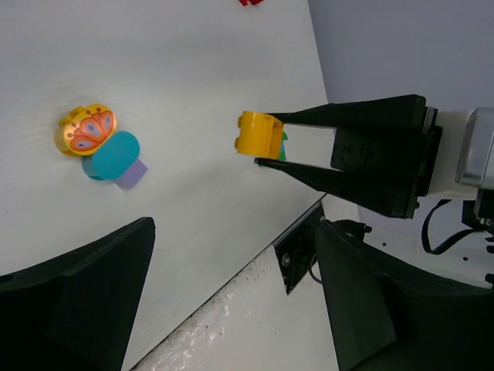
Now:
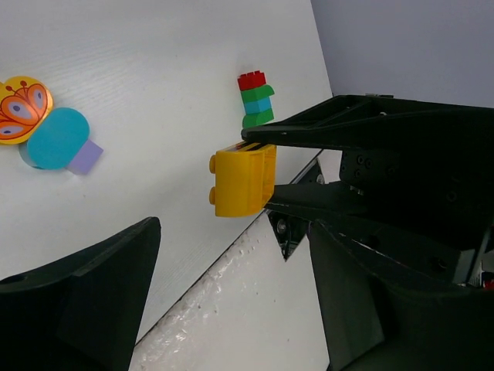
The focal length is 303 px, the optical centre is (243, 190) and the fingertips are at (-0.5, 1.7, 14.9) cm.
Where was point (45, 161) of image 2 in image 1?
[104, 172]
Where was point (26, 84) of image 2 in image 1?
[100, 110]
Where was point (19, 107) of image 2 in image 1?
[93, 127]
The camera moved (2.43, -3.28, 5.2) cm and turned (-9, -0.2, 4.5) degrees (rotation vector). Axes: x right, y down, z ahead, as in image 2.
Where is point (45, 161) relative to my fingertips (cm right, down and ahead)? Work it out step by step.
Same point in image 1: (104, 172)
Lens distortion: small
Corrected for the turn = (104, 172) rotated by (9, 0.2, -4.5) degrees = (100, 135)
Disparity in x = 100 - 45 = 55 px
Pixels from centre = 100 - 243 = -143 px
Depth = (focal length · move right - pixels from centre · move ahead) / disparity = (303 · 2.43 - (-143) · 5.2) / 55 = (736.29 - (-743.6)) / 55 = 1479.89 / 55 = 26.9 cm
Right of the camera ≈ -17.8 cm
Down from the camera ≈ -2.5 cm
Offset = (right, down, depth) - fingertips = (-17.8, -2.5, 26.9) - (-0.5, 1.7, 14.9) = (-17.3, -4.2, 12.0) cm
Between the fingers? no
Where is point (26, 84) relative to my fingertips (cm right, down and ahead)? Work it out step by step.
Same point in image 1: (100, 110)
Lens distortion: small
Corrected for the turn = (100, 110) rotated by (9, 0.2, -4.5) degrees = (86, 69)
Disparity in x = 86 - 26 = 60 px
Pixels from centre = 86 - 243 = -157 px
Depth = (focal length · move right - pixels from centre · move ahead) / disparity = (303 · 2.43 - (-157) · 5.2) / 60 = (736.29 - (-816.4)) / 60 = 1552.69 / 60 = 25.9 cm
Right of the camera ≈ -18.9 cm
Down from the camera ≈ -9.1 cm
Offset = (right, down, depth) - fingertips = (-18.9, -9.1, 25.9) - (-0.5, 1.7, 14.9) = (-18.4, -10.8, 11.0) cm
Between the fingers? no
